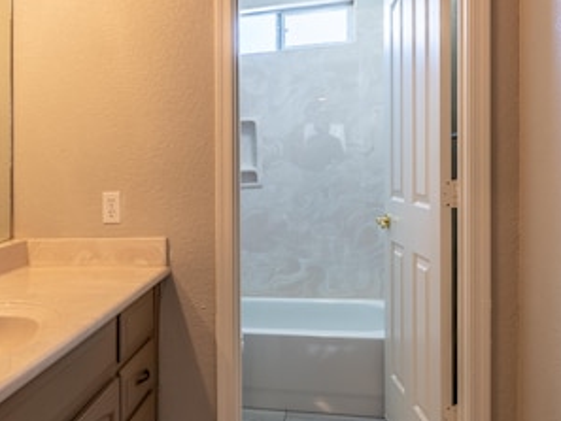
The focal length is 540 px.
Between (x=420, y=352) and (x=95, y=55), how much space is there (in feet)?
5.17

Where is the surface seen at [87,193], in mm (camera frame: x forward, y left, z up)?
(1824, 682, 59)

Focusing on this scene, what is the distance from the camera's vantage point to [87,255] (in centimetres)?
180

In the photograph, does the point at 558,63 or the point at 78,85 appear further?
the point at 78,85

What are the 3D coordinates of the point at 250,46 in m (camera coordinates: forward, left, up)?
(3.57, 0.22, 1.06)

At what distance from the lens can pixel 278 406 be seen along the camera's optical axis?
8.67ft

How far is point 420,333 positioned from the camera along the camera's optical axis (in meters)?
2.04

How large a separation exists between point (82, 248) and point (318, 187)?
190 cm

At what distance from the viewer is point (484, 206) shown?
1673 millimetres

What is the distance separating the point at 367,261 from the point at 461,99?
184cm

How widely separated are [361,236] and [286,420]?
4.25 ft

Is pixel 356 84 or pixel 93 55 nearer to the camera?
pixel 93 55

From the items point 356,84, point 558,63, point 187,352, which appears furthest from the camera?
point 356,84

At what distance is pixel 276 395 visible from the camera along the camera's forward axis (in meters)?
2.65

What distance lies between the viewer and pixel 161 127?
70.5 inches

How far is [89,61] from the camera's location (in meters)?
1.83

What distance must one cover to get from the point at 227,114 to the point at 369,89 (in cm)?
186

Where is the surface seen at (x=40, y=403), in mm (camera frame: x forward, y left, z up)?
(939, 449, -360)

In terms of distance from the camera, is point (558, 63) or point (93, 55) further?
point (93, 55)

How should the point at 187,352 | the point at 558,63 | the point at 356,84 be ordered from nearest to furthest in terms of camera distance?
the point at 558,63, the point at 187,352, the point at 356,84

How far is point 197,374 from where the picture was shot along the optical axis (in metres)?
1.78

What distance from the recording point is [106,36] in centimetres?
182

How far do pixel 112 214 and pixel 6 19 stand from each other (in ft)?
2.61
